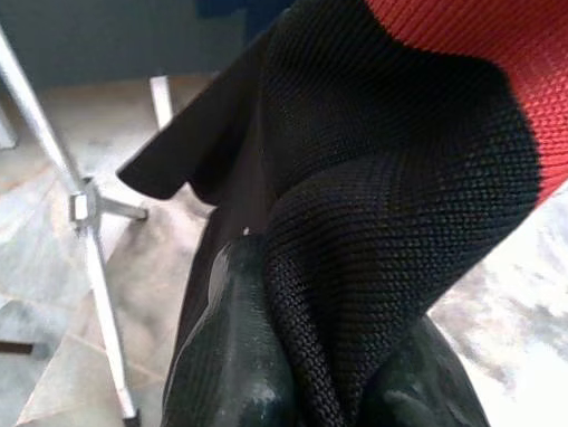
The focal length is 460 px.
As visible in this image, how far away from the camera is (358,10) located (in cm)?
6.4

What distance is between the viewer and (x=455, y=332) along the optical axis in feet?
2.78

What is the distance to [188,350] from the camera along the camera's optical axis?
6.2cm

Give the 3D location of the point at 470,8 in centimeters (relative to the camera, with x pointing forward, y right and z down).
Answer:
(5.7, 2.3, -2.6)

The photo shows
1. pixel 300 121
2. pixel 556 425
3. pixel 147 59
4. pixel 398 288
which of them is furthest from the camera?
pixel 147 59

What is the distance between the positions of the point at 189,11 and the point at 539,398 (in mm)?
940

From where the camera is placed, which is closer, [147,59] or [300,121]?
[300,121]

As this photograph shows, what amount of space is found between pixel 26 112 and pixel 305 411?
1.720 ft

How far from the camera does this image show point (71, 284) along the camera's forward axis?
2.851 feet

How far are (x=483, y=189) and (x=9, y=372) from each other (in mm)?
909

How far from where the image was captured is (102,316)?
25.19 inches

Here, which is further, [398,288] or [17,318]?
[17,318]

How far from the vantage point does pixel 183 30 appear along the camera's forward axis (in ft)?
2.89

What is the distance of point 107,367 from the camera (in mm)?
772

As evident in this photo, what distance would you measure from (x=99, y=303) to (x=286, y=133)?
2.067 feet

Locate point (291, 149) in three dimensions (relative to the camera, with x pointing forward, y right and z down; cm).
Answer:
(8.1, 0.1, -1.1)

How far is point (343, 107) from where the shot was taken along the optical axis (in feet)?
0.24

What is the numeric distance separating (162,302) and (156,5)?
1.824 ft

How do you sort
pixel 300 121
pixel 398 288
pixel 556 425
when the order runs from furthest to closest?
pixel 556 425
pixel 300 121
pixel 398 288

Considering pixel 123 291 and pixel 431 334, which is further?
pixel 123 291

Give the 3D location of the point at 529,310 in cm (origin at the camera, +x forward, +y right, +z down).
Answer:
(88.6, 48.1, 19.0)

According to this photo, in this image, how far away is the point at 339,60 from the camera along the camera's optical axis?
7.1 cm
